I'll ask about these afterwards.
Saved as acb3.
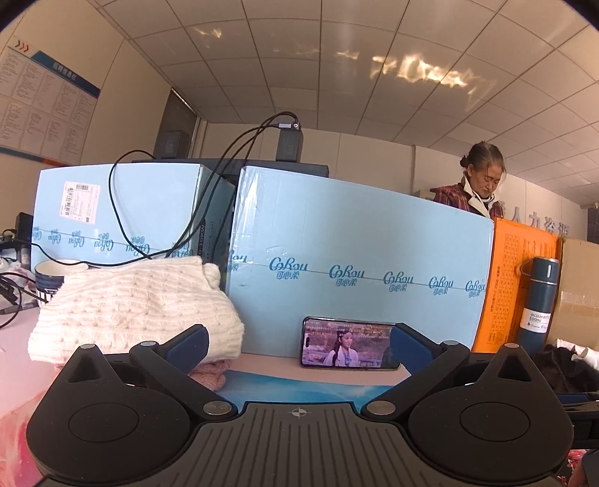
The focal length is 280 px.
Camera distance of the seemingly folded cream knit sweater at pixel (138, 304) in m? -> 0.25
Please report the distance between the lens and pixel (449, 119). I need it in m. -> 2.77
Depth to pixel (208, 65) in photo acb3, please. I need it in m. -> 2.38
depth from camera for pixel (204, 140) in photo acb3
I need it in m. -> 4.06
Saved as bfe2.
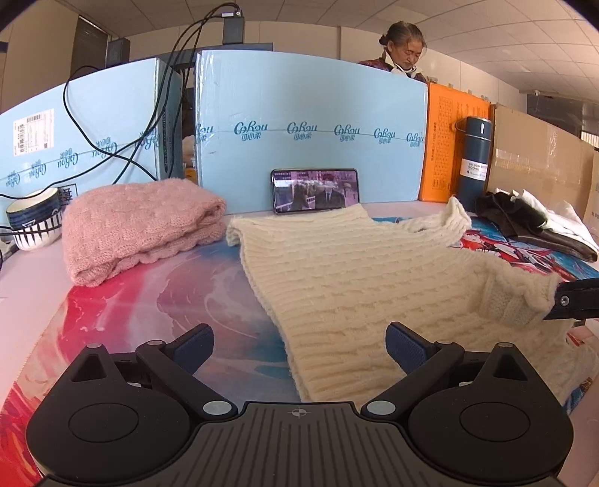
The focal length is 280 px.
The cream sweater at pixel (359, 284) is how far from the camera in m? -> 0.23
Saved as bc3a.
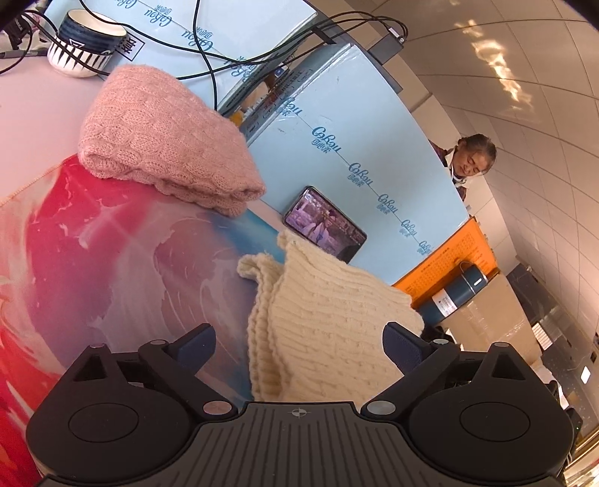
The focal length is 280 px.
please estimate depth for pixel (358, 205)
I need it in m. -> 0.48
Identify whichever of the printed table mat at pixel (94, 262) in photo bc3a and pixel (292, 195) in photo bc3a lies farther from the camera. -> pixel (292, 195) in photo bc3a
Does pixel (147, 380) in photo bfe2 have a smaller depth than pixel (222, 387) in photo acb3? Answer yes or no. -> Yes
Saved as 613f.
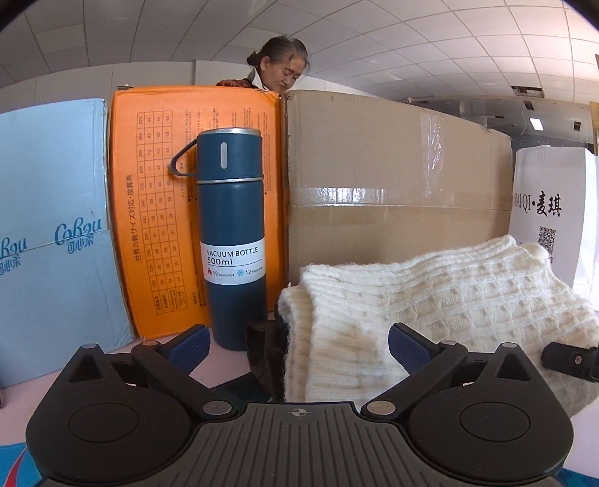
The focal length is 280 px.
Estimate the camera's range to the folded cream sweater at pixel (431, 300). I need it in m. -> 0.19
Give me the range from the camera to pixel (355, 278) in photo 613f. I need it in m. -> 0.21
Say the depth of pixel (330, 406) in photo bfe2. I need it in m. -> 0.06
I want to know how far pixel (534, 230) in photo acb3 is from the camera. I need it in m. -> 0.44
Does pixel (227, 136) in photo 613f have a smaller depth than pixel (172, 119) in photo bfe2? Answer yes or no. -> Yes
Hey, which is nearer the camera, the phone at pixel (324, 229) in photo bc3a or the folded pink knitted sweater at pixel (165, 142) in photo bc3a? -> folded pink knitted sweater
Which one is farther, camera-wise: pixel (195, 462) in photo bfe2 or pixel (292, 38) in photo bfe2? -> pixel (292, 38) in photo bfe2
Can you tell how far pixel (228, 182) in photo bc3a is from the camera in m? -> 0.25
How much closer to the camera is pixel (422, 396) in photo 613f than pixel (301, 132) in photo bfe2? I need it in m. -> 0.37
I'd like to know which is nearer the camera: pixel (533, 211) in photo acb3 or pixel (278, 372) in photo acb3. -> pixel (278, 372) in photo acb3
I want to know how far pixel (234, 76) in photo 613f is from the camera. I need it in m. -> 3.39
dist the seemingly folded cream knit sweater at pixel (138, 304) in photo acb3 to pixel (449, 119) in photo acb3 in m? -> 3.66
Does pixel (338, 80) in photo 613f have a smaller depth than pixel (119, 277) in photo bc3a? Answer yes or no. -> No
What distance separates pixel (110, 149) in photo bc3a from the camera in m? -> 0.17
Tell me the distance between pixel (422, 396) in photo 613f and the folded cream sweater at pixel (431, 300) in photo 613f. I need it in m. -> 0.14
